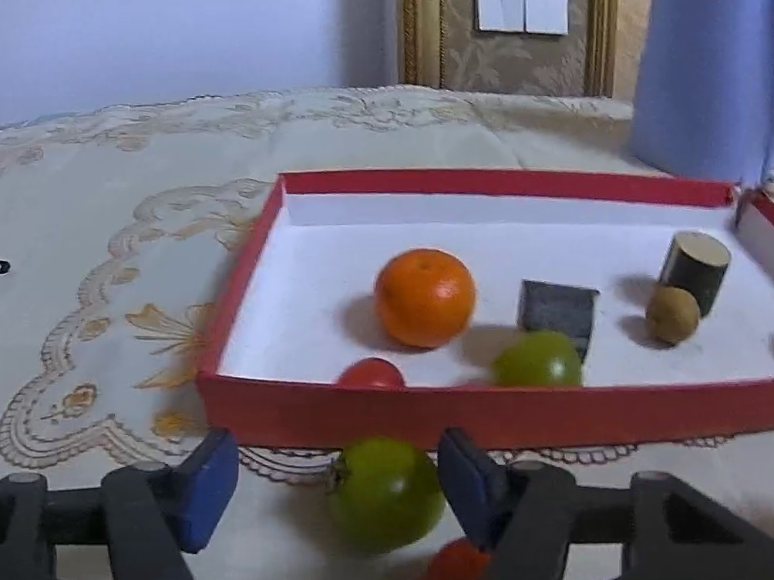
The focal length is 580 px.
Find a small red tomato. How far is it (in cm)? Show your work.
Pixel: (372, 371)
Edges: (343, 371), (401, 373)
Size in pixels = sqrt((401 - 343)^2 + (373 - 371)^2) = 58 px
Real size ≈ 2.0 cm
Distance = focal length * real size / size in pixels = 580 * 2.0 / 58 = 20.0 cm
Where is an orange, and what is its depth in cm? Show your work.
Pixel: (423, 291)
Edges: (375, 298), (475, 298)
Size in pixels = 475 - 375 = 100 px
Real size ≈ 4.2 cm
Distance = focal length * real size / size in pixels = 580 * 4.2 / 100 = 24.4 cm
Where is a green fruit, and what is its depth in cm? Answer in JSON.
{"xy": [385, 496], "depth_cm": 14.1}
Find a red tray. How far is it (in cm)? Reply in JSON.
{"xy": [295, 316], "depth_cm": 27.3}
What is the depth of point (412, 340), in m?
0.238
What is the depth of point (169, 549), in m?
0.073
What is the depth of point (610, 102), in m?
0.641
